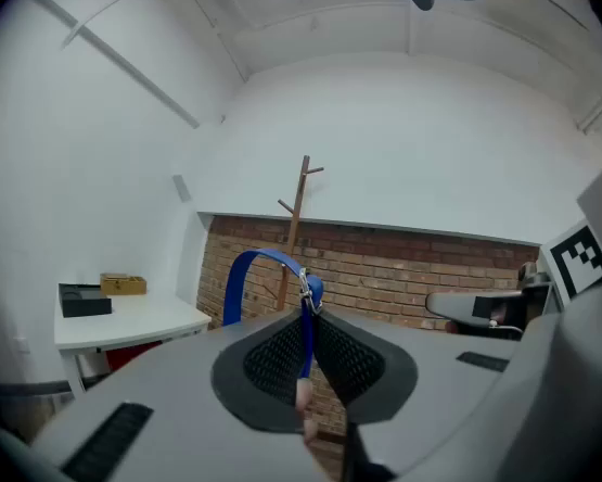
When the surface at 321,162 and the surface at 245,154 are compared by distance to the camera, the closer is the surface at 321,162.
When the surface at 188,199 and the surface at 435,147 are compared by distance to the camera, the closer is the surface at 435,147.
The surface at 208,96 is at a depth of 1052 millimetres.
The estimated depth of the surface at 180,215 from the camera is 1126 millimetres.
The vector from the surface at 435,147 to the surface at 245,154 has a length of 1216 millimetres.
